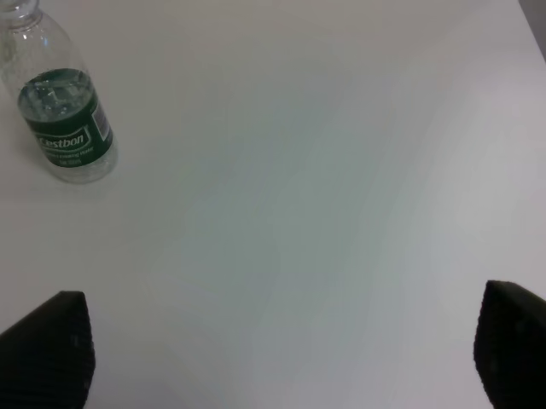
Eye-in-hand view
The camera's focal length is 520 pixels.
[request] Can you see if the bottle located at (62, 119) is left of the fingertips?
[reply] yes
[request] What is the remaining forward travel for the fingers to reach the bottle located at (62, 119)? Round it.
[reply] 26 cm more.
